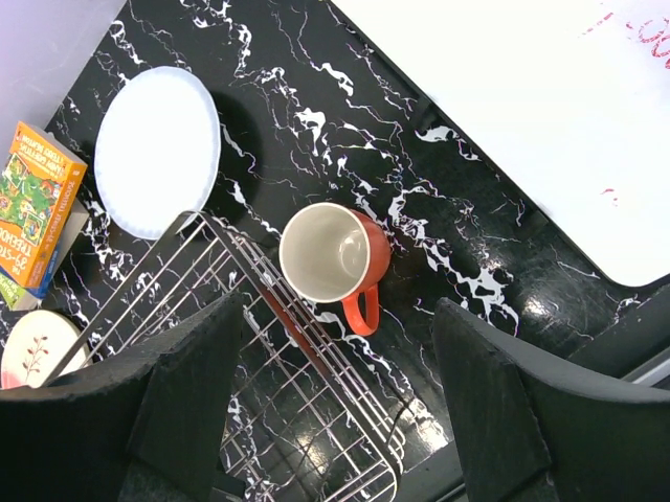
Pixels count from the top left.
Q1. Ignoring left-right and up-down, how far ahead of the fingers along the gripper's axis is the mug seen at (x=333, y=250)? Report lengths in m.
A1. 0.197 meters.

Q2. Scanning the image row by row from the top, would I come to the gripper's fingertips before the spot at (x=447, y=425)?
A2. Yes.

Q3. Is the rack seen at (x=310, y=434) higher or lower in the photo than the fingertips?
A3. Lower.

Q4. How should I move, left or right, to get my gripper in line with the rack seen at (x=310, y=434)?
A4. Left.

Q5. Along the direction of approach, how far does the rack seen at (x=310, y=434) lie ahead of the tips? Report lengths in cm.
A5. 6.0 centimeters.

